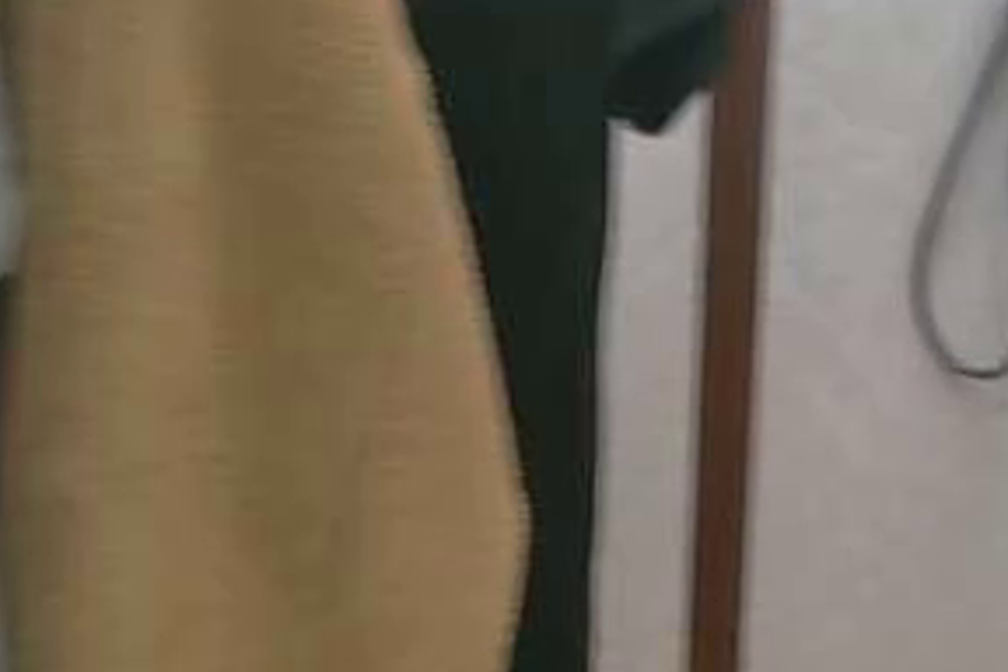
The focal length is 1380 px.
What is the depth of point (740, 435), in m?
1.057
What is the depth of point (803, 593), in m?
1.903
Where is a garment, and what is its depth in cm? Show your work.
Position in the image: (260, 512)
Endpoints: (17, 278), (467, 244)
Span in pixels = sqrt((467 - 17)**2 + (278 - 244)**2) = 451 px
Actual span ~ 13.1 cm
Depth = focal length * actual span / span in pixels = 1380 * 13.1 / 451 = 40.1 cm
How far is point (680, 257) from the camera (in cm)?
184.8
